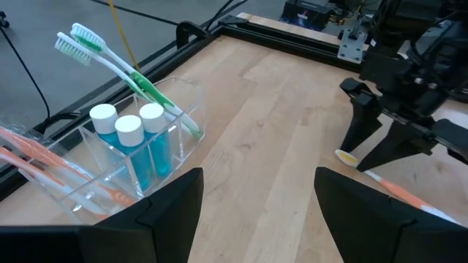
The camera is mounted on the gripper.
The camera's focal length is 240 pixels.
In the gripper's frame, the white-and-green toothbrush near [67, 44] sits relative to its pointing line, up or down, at 5.9 cm up.
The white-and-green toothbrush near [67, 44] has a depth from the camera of 21.5 cm.
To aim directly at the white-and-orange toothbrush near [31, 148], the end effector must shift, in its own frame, down.
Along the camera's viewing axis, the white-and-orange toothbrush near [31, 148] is 19.0 cm out.
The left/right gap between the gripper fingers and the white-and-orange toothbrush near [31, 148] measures 17.6 cm left.
